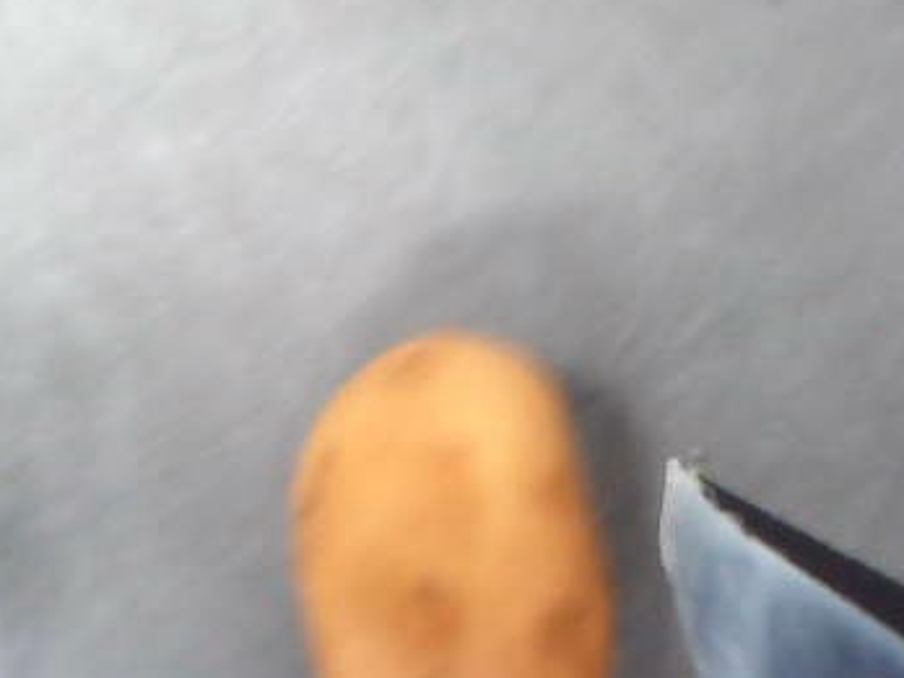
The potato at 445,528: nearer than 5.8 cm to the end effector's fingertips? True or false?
False.

